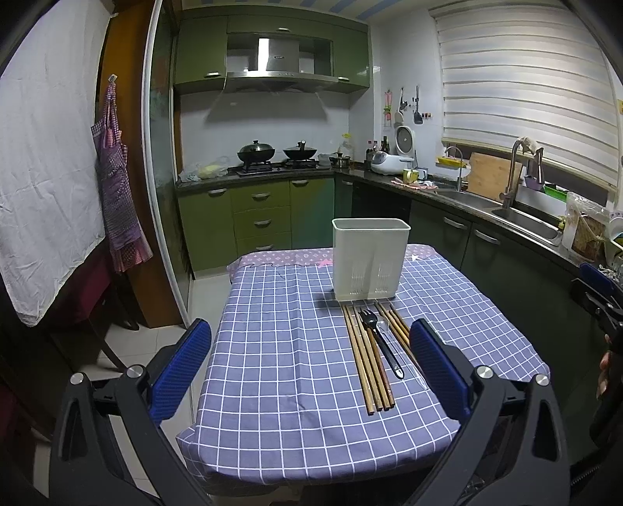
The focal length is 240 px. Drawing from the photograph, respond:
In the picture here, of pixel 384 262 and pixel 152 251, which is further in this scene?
pixel 152 251

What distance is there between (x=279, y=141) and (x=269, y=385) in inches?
89.06

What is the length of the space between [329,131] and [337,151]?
0.756 ft

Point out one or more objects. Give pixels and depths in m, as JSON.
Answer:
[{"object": "desk", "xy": [273, 370], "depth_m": 0.332}]

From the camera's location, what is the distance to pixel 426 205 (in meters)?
1.103

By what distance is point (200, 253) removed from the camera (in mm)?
1810

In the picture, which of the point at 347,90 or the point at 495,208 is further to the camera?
the point at 347,90

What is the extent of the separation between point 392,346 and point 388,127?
212.7cm

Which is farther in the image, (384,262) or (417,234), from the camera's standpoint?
(417,234)

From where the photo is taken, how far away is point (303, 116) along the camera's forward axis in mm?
2125

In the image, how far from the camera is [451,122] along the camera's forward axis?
1364 mm

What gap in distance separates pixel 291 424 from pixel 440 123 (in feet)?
6.438

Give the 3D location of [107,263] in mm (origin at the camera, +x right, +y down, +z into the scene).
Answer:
(-1149, 47, 1007)

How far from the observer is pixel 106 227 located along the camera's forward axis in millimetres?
913

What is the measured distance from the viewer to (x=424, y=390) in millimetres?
279

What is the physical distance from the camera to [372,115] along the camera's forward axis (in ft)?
6.411

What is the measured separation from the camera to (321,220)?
6.827 feet

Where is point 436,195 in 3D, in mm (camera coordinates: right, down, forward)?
(649, -302, 1079)
